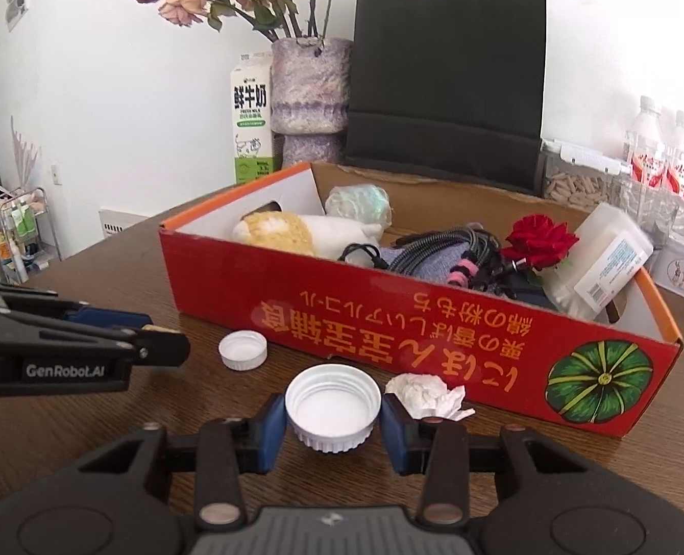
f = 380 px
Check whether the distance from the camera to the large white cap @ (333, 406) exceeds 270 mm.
No.
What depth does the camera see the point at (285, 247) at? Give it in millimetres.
261
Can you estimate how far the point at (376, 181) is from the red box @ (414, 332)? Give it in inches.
9.7
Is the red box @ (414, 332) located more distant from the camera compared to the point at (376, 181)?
No.
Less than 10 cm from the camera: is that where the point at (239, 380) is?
No.
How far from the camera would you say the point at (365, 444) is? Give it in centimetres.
17.5
